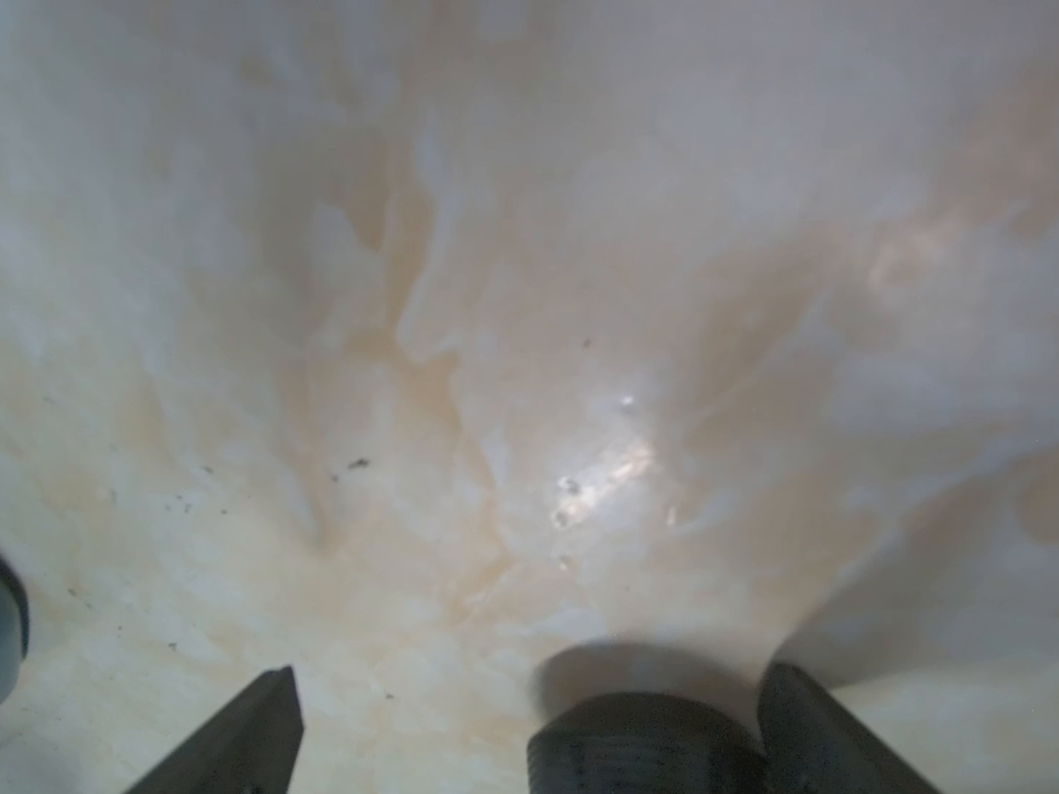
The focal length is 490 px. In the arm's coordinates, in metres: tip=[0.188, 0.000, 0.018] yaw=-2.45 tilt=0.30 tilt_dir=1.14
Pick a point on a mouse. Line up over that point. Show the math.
Mouse: at (646, 746)
Going straight down, the gripper lands at: (549, 631)
Offset right in the image ~ 0.022 m
Offset up in the image ~ -0.011 m
Image right, in the arm's axes = (cos(yaw), sin(yaw)) = (cos(-2.45), sin(-2.45)) = (-0.770, -0.638)
Image up, in the arm's axes = (-sin(yaw), cos(yaw)) = (0.638, -0.770)
Move = offset right * image right + offset up * image up = 0.022 * (-0.770, -0.638) + (-0.011) * (0.638, -0.770) = (-0.024, -0.006) m
New position = tip + move = (0.188, 0.000) + (-0.024, -0.006) = (0.164, -0.006) m
Length of the move = sqrt((-0.024)**2 + (-0.006)**2) = 0.025 m
Lined up already (within 0.02 m)? 0.025 >= 0.02, so no
